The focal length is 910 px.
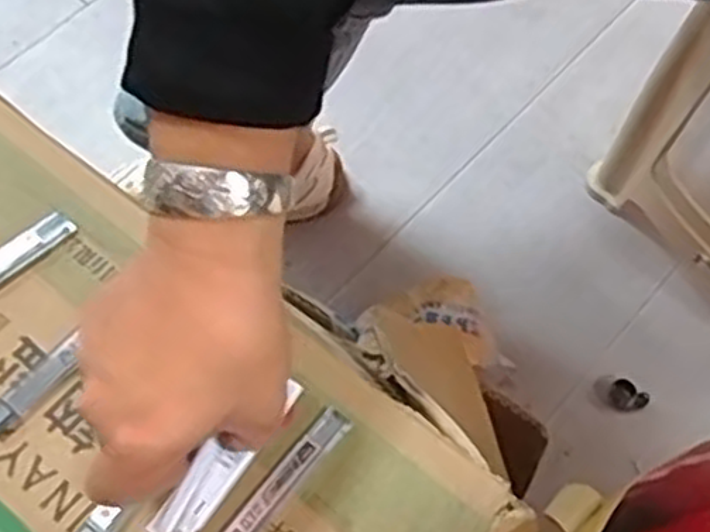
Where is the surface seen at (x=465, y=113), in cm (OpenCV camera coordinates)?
(10.7, -14.6, 85.7)

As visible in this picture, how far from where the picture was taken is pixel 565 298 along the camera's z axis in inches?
30.54

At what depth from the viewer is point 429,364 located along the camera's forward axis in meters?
0.561

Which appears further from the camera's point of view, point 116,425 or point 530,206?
point 530,206

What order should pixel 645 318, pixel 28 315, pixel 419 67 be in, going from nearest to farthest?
pixel 28 315, pixel 645 318, pixel 419 67

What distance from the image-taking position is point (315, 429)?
0.446 meters

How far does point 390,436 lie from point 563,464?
307mm

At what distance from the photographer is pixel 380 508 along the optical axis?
43.0 centimetres

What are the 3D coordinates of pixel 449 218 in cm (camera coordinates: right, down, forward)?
(8.8, -4.4, 82.5)

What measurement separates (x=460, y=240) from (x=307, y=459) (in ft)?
1.335

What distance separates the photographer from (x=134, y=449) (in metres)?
0.365

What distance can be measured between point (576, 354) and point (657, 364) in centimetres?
6.6

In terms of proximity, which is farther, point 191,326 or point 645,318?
point 645,318

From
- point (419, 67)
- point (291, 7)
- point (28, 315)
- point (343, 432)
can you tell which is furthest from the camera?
point (419, 67)

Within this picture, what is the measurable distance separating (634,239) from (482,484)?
16.64 inches

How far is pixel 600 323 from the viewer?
0.760 m

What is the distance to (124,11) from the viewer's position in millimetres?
950

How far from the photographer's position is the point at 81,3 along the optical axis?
3.158 ft

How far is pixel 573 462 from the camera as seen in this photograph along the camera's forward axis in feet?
2.318

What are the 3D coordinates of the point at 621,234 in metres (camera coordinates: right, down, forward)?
(0.240, -0.028, 0.793)

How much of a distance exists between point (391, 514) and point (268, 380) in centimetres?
10.7

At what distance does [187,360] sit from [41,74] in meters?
0.665

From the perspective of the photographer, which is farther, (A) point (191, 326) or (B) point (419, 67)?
(B) point (419, 67)
